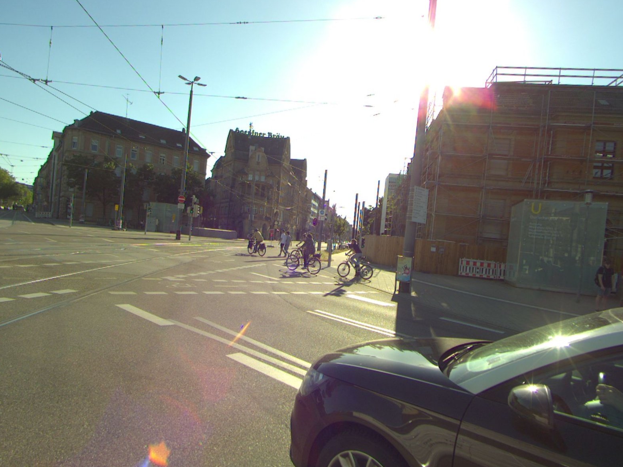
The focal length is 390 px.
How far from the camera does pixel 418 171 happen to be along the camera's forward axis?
14.6 meters

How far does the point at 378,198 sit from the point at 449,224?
45296 millimetres

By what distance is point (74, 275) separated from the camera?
9.45 meters

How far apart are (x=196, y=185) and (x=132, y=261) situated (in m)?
60.1

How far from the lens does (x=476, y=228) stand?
28.0 meters

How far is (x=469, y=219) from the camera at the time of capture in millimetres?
28035

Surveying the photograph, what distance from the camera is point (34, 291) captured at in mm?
6897

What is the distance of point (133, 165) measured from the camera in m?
72.2

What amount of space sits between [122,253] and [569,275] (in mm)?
20492

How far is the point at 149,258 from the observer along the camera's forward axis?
16.0 m

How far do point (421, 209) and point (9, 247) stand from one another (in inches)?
602

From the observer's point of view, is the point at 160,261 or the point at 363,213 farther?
the point at 363,213

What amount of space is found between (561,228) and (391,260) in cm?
1053

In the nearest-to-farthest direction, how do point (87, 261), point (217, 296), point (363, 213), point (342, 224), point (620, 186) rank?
point (217, 296)
point (87, 261)
point (363, 213)
point (620, 186)
point (342, 224)

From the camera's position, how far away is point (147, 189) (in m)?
73.8

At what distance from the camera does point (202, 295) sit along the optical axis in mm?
8622

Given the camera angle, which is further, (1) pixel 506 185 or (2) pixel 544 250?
(1) pixel 506 185

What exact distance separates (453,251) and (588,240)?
23.4 ft

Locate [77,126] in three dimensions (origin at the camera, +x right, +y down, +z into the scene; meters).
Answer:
(-40.73, -17.93, 67.53)

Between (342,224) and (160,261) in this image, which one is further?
(342,224)

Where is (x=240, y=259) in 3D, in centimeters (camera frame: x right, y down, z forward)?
(-383, 136, 2114)

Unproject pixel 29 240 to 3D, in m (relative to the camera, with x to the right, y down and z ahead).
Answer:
(-13.67, 0.32, 18.64)

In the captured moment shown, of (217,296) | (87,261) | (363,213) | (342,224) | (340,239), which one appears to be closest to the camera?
(217,296)
